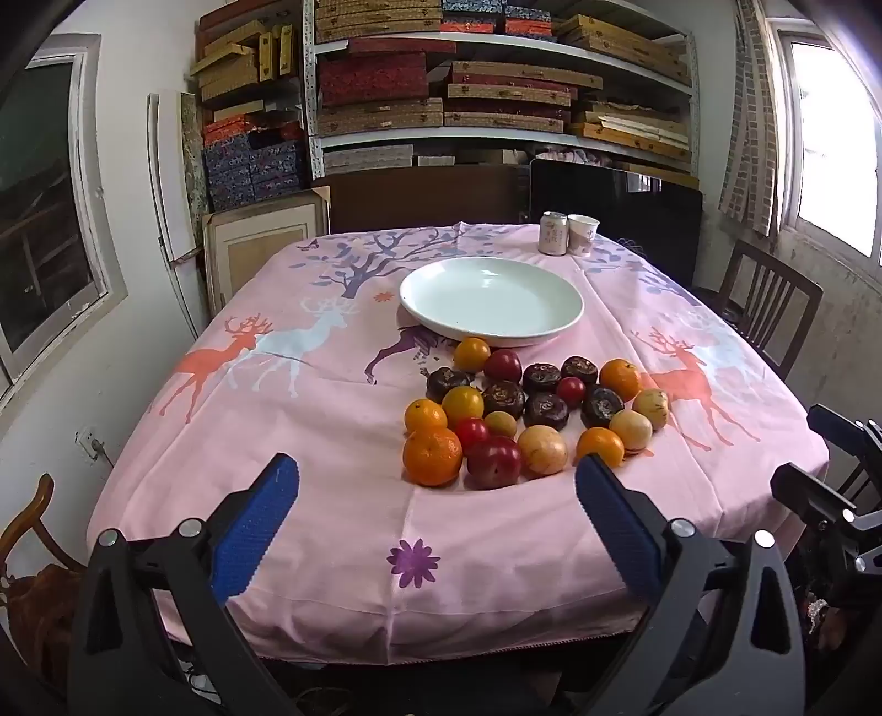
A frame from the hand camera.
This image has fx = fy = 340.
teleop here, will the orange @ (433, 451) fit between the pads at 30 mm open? Nope.
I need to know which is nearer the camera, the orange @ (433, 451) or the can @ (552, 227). The orange, it seems.
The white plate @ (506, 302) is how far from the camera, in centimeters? Roughly 48.8 cm.
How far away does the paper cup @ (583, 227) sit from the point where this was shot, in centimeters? It's about 64.2 cm away.
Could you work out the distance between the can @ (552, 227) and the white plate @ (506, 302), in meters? Approximately 0.298 m.
